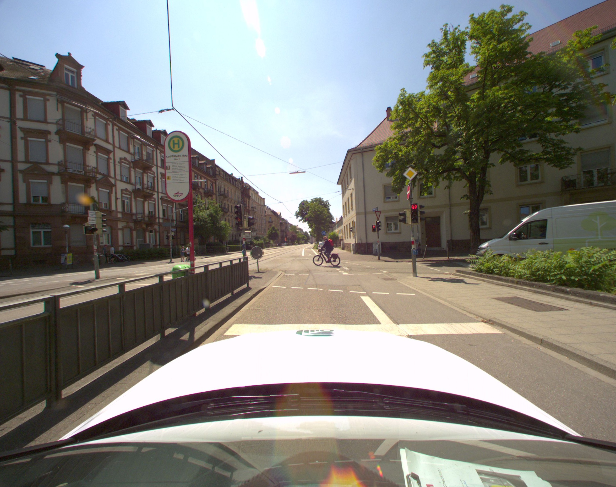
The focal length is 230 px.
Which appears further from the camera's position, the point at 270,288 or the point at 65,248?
the point at 65,248

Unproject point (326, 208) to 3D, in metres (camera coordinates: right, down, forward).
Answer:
(5.09, -9.41, 62.91)

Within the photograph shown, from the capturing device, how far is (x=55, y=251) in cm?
2103

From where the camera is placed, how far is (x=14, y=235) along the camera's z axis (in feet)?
66.1

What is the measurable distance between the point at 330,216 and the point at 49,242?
5111 cm

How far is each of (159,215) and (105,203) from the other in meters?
8.10

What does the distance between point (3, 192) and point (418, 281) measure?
32209 millimetres

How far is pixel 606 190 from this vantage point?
1410cm

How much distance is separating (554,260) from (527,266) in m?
0.85

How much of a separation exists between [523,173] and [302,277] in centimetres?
1899

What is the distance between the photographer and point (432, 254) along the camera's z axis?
1810 cm

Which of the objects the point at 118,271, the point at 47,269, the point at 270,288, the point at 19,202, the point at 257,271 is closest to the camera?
the point at 270,288

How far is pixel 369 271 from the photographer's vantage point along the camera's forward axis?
11.6 m

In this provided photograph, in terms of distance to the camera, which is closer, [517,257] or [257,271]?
[517,257]

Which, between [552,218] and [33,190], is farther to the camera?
[33,190]

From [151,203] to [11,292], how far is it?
26.4 meters

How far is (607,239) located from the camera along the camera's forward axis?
24.4 feet

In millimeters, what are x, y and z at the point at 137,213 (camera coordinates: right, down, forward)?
(-21242, -3737, 29228)

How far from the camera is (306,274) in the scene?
35.9 feet

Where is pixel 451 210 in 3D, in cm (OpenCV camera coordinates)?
(1212, -278, 1940)

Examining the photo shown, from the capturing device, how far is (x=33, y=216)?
20.5 m

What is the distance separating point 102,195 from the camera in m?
24.4

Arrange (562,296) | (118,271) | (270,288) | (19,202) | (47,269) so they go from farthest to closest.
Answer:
1. (19,202)
2. (47,269)
3. (118,271)
4. (270,288)
5. (562,296)
